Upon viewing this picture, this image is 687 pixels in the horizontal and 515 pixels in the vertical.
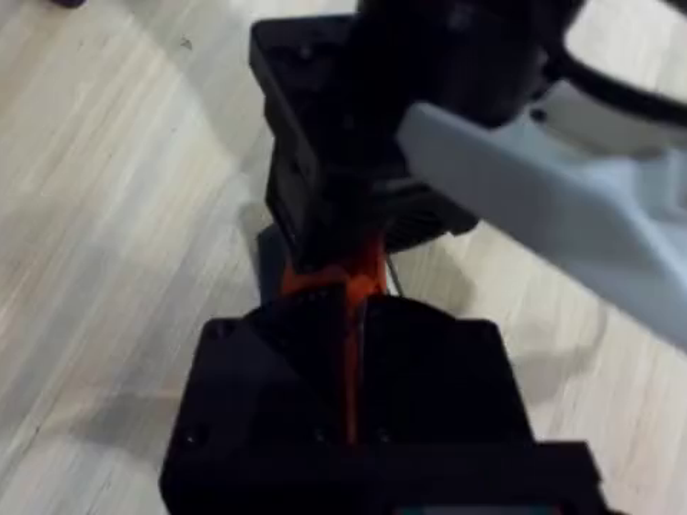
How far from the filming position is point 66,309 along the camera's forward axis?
11.53 inches

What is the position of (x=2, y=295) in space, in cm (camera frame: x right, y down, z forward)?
(-18.7, 2.1, 28.8)

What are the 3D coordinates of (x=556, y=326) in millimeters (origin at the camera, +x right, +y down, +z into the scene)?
(141, 46, 348)

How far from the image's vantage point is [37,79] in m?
0.31

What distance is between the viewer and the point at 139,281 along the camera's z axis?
0.30 metres

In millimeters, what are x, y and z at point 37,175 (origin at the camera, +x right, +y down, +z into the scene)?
(-177, -48, 303)

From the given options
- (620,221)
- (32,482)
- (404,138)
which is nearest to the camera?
(620,221)

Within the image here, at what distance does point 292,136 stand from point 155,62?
0.21 metres

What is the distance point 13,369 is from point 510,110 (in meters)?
0.28

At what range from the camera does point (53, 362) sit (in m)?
0.29

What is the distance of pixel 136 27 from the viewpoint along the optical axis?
0.33 meters

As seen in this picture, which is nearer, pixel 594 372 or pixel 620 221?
pixel 620 221

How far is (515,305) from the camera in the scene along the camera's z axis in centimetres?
34.5

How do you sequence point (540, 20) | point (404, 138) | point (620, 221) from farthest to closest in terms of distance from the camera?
point (404, 138) > point (540, 20) > point (620, 221)

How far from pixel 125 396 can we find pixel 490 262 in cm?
23.7

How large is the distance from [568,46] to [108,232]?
0.35 meters

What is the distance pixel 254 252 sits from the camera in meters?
0.32

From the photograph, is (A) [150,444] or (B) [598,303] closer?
(A) [150,444]

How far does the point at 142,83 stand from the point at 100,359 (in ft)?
0.55

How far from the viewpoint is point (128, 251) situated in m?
0.30

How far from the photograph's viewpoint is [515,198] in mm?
125
